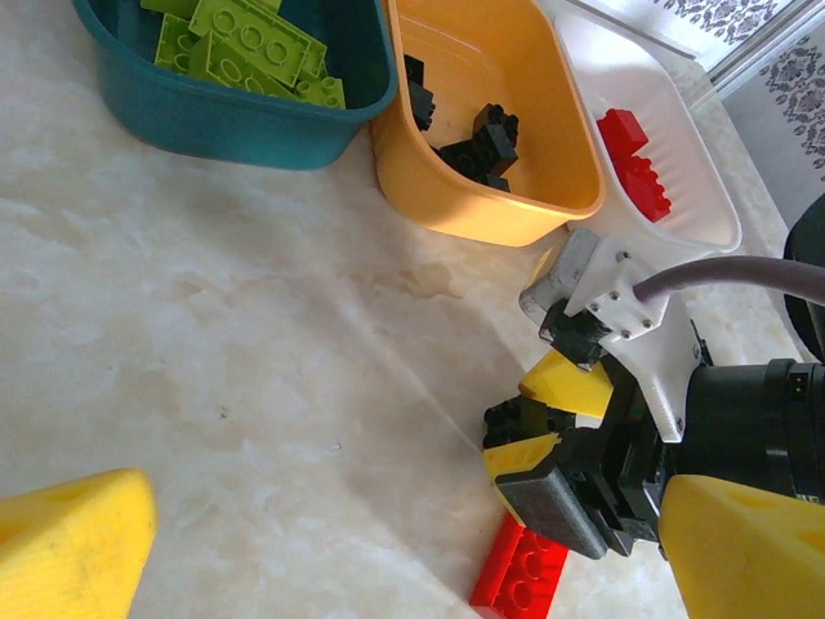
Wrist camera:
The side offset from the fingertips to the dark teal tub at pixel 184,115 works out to 0.110 m left.
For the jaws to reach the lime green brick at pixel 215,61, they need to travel 0.106 m left, 0.075 m up and 0.239 m forward.
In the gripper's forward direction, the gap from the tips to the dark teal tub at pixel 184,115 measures 0.196 m.
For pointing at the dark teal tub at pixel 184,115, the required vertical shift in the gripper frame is up.
